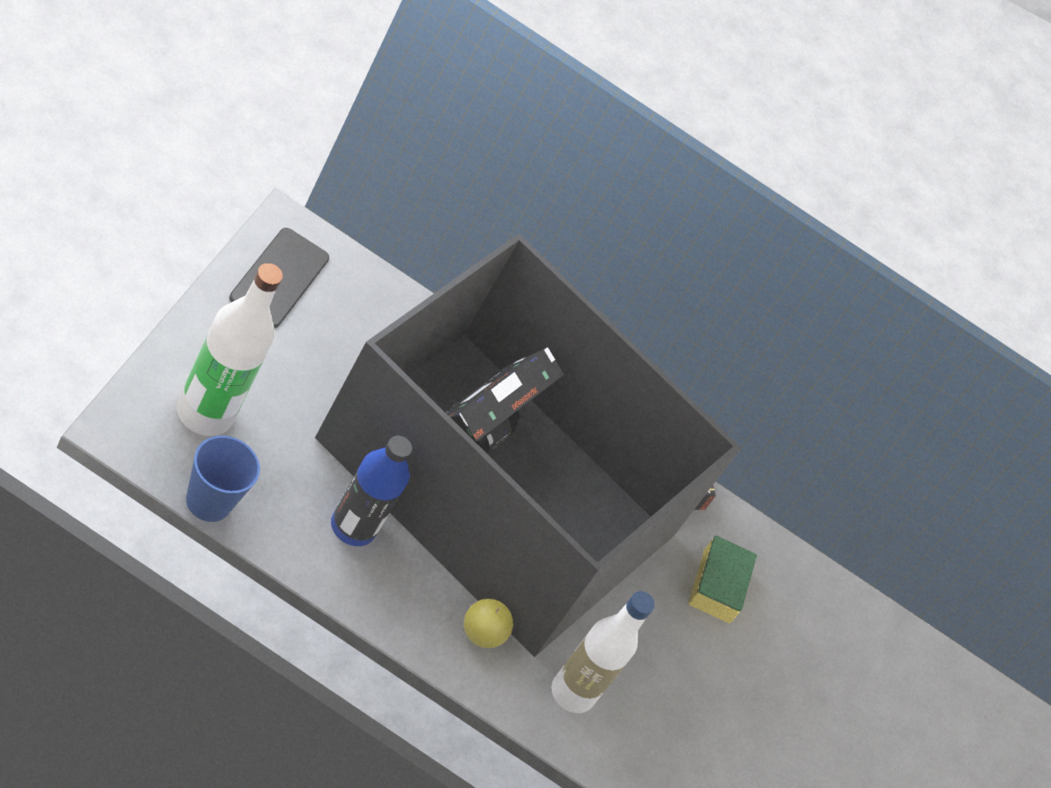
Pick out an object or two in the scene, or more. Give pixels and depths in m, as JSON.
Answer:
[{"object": "phone", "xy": [294, 267], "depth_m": 3.636}, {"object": "cup", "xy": [221, 477], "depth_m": 3.395}]

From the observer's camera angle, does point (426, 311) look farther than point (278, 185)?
No

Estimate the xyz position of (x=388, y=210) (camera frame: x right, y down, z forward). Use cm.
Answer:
(-20.5, -27.5, 408.7)

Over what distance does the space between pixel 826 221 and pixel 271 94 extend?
3.712ft

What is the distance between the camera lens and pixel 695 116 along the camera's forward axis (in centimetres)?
541.7

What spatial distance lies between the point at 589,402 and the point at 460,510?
293mm

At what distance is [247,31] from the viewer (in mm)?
5121

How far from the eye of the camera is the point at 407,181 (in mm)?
4028

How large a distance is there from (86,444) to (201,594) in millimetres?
1062

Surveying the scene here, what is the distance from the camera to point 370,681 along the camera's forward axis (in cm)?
442.5

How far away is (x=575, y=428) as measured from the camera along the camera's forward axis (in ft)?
11.90

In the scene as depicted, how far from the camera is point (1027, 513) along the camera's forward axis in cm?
389.5

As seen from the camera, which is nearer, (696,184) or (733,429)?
(696,184)

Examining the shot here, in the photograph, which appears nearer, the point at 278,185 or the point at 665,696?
the point at 665,696

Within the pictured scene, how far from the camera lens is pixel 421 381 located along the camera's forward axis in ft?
11.85

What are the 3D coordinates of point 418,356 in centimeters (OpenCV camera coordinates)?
(-14.0, -4.9, 357.1)

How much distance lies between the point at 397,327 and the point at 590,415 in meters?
0.35

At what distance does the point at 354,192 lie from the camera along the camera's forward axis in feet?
13.44
